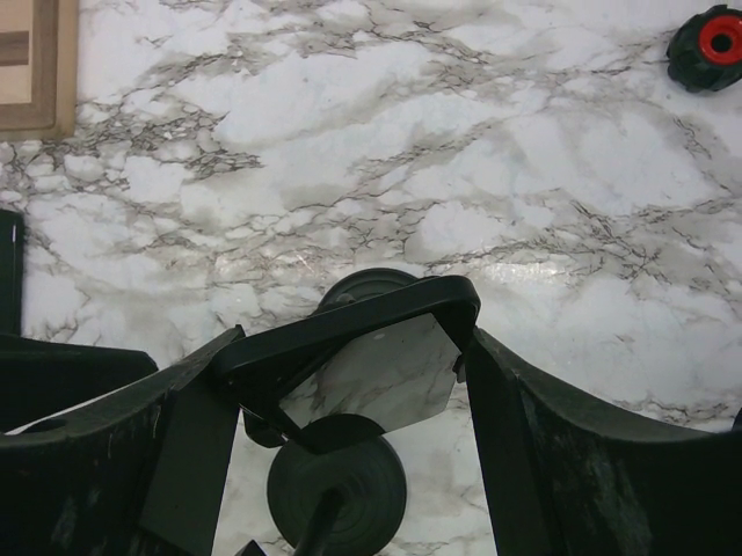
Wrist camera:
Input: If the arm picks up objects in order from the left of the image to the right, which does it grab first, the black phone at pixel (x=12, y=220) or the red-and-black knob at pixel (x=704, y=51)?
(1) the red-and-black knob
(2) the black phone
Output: 2
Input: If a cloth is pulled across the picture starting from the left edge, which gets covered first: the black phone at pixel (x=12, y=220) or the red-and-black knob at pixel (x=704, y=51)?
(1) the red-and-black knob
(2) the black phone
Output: 2
